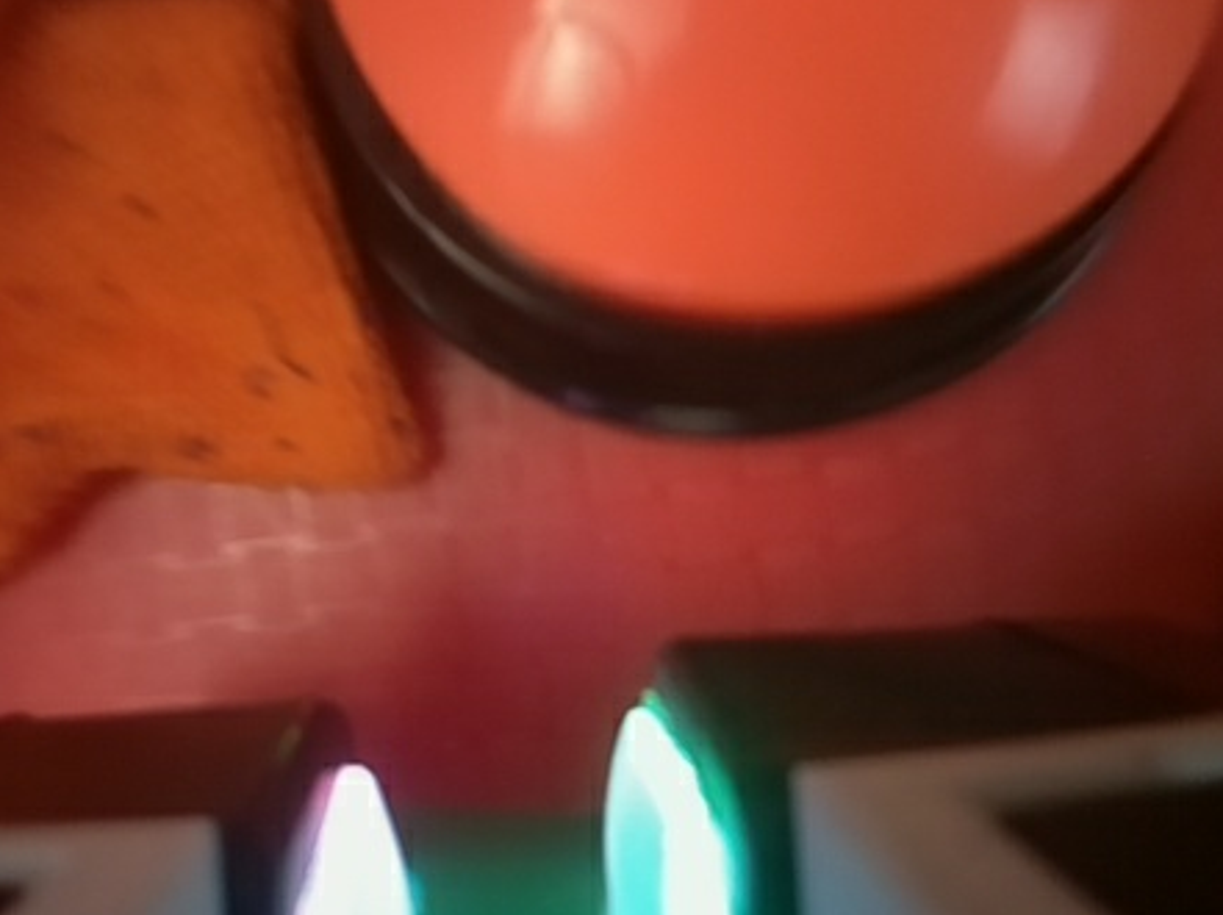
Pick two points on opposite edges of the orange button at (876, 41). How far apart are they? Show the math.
True size ≈ 6.3 cm
Endpoints: (350, 41), (1207, 41)
Size in pixels = 1207 − 350 = 857 px
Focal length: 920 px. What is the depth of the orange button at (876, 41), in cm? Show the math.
Depth = focal length × true size ÷ size in pixels = 920 × 6.3 ÷ 857 = 6.8 cm
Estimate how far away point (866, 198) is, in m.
0.065
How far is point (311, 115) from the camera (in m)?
0.088
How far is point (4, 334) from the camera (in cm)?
10.0
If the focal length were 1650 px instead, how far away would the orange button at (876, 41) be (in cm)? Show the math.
Depth = focal length × true size ÷ size in pixels = 1650 × 6.3 ÷ 857 = 12.1 cm
